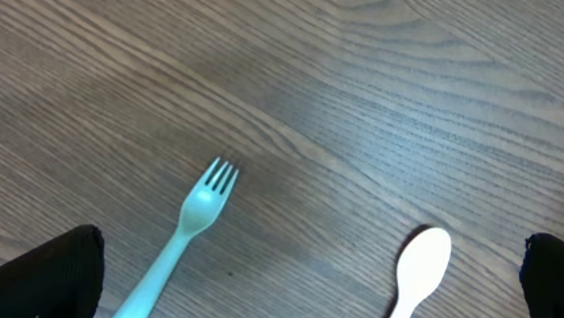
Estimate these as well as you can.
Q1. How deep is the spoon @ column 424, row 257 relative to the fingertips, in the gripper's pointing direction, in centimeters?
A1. 15.3 centimeters.

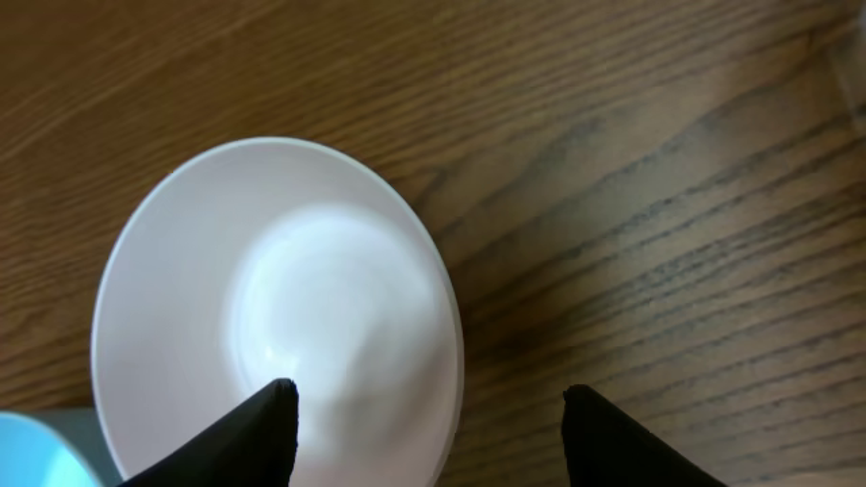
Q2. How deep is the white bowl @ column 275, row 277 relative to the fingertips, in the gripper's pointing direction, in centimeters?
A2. 8.0 centimeters.

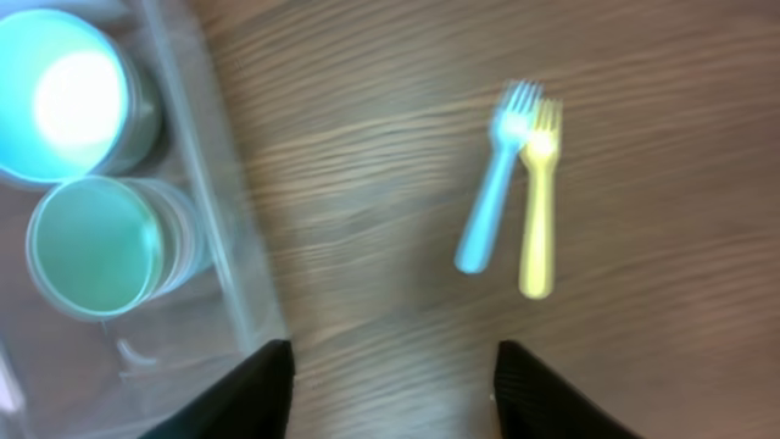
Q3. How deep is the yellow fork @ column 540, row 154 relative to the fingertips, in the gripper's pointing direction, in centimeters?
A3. 24.5 centimeters.

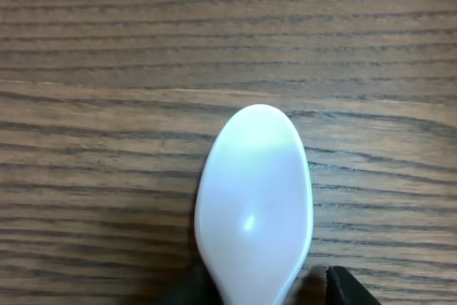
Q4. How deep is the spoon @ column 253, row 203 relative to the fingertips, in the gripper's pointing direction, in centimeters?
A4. 1.4 centimeters.

